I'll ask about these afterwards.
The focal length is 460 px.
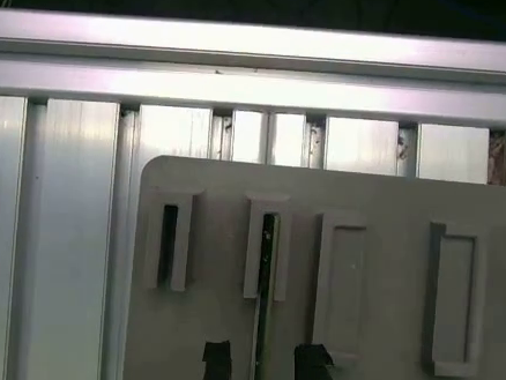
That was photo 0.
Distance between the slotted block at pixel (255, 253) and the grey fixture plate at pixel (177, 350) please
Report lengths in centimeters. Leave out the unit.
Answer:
5.1
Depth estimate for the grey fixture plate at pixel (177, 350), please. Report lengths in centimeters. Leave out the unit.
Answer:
18.5
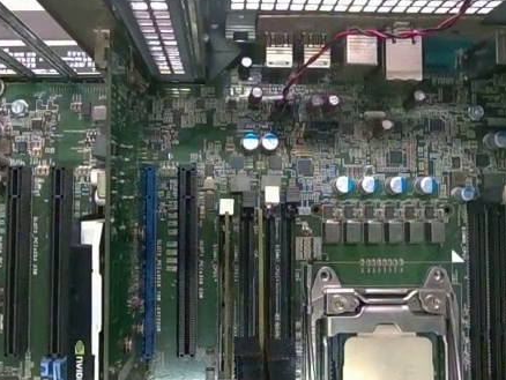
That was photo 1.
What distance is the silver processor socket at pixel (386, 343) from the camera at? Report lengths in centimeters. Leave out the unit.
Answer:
22.1
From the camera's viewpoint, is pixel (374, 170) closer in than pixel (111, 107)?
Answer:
No.
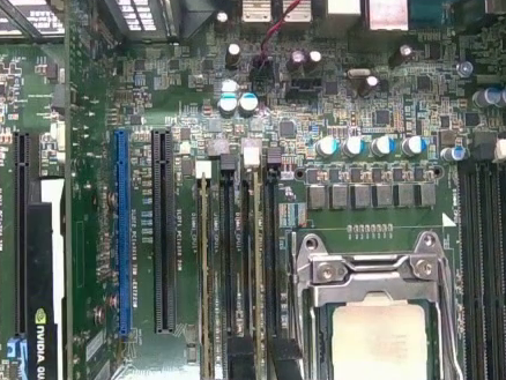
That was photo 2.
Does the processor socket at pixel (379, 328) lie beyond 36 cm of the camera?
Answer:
No.
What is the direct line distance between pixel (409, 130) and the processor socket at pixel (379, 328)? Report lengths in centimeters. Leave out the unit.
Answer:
9.4
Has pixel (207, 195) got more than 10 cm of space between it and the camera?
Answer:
Yes.
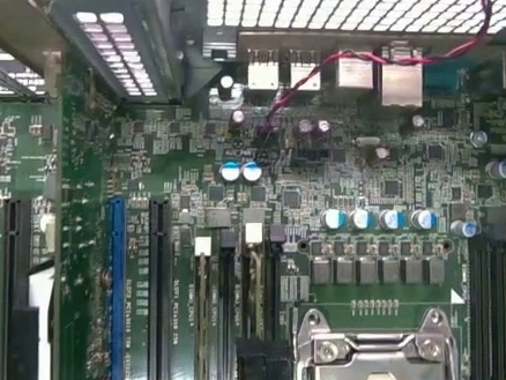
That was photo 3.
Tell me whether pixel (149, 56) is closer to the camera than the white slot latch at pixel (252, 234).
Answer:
Yes.
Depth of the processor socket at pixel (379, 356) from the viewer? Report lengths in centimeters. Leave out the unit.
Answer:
20.3
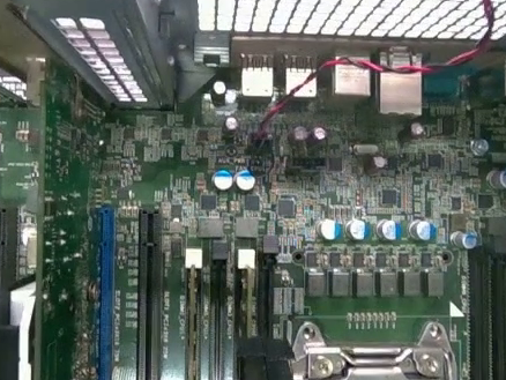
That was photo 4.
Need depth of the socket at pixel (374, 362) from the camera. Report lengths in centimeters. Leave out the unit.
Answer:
19.8
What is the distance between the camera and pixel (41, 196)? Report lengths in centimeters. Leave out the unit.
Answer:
12.4
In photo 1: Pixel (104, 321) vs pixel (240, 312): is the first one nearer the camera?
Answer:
Yes.
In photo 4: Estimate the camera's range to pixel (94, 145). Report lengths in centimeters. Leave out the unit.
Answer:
16.9
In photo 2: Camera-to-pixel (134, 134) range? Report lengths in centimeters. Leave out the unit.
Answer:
20.9
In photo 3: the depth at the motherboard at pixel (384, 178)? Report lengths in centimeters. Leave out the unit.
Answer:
21.1
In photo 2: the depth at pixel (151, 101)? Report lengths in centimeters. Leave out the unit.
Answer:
21.1
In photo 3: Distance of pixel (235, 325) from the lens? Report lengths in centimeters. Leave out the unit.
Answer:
20.0
